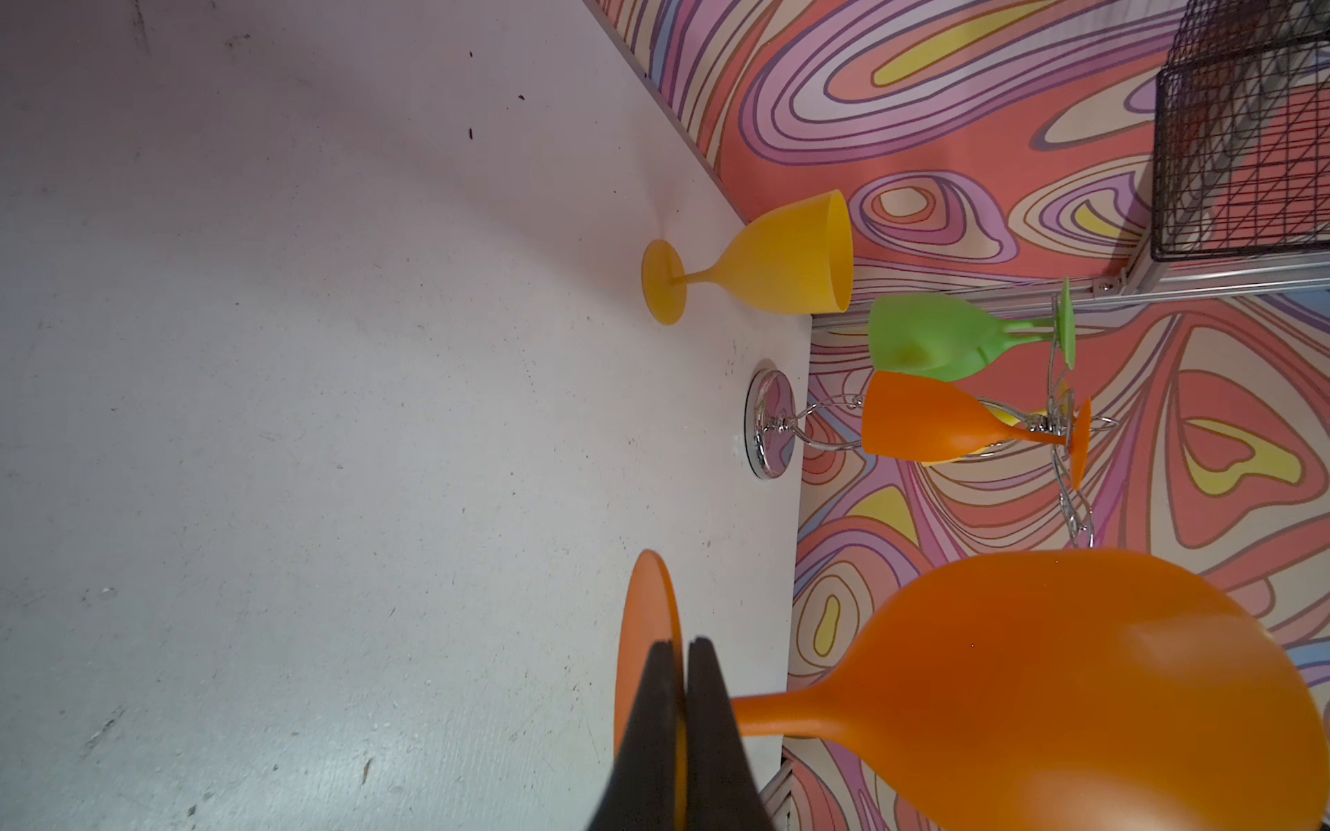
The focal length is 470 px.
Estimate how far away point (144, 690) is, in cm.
17.2
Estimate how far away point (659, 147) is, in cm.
44.8
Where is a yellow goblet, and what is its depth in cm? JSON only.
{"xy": [787, 264], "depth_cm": 34.8}
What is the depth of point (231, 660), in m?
0.191
